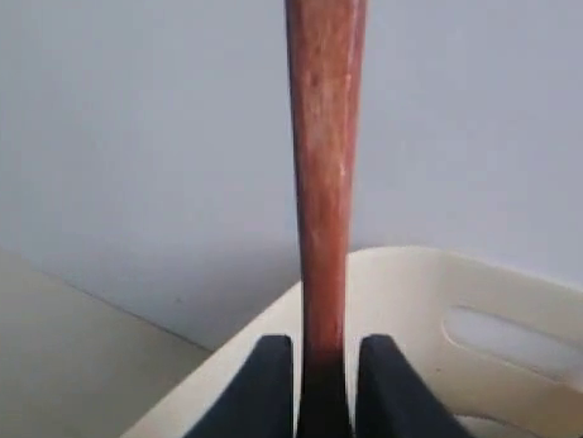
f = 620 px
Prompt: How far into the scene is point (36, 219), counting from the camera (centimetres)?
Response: Point (36, 219) sits about 48.2cm away.

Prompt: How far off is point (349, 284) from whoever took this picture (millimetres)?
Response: The camera is 288mm from point (349, 284).

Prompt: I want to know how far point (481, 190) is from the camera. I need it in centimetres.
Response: Approximately 26.0cm.

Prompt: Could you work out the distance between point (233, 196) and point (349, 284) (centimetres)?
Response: It comes to 9.4cm.

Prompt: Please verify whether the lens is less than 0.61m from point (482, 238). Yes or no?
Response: Yes

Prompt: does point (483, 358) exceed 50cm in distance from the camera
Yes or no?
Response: No

